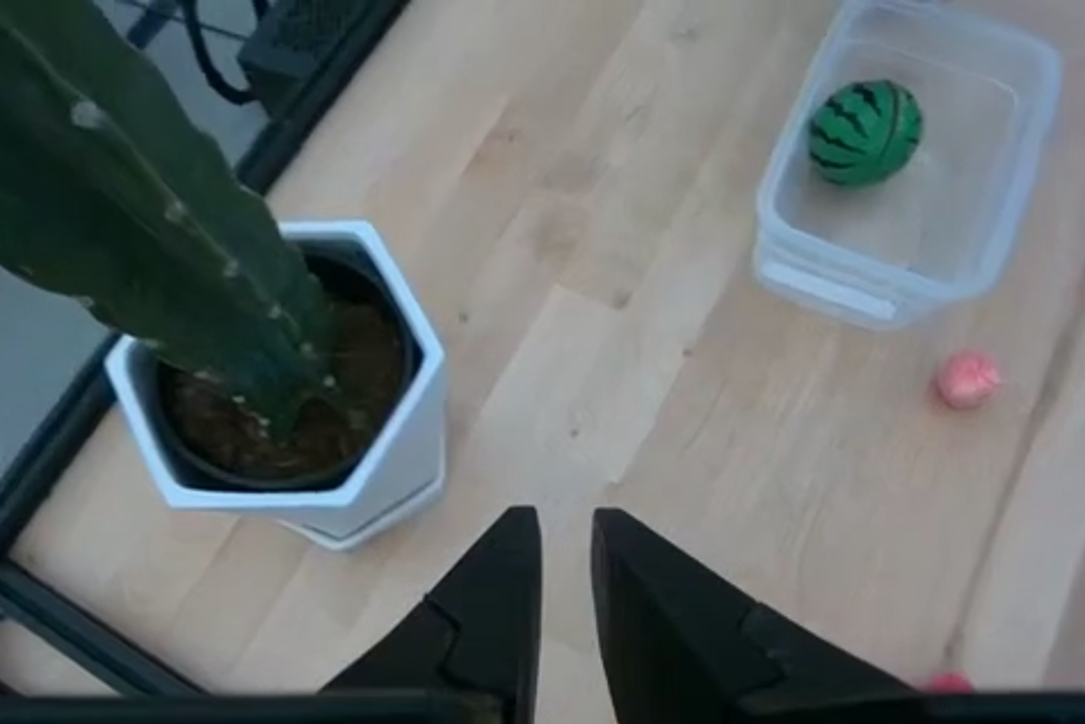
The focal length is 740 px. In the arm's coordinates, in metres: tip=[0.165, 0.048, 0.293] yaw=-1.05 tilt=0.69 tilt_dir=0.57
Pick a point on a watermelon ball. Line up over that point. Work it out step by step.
Watermelon ball: pixel (866, 129)
Spot straight below the gripper: (550, 644)
Offset right in the picture ≈ 0.193 m
Offset up in the picture ≈ 0.287 m
Picture right, in the arm's axes = (cos(yaw), sin(yaw)) = (cos(-1.05), sin(-1.05)) = (0.498, -0.867)
Picture up, in the arm's axes = (-sin(yaw), cos(yaw)) = (0.867, 0.498)
Move = offset right * picture right + offset up * picture up = 0.193 * (0.498, -0.867) + 0.287 * (0.867, 0.498) = (0.345, -0.024) m
Target = tip + move = (0.165, 0.048) + (0.345, -0.024) = (0.510, 0.024) m
Length of the move = sqrt(0.345^2 + (-0.024)^2) = 0.346 m
Lined up already (within 0.02 m)? 0.346 >= 0.02, so no
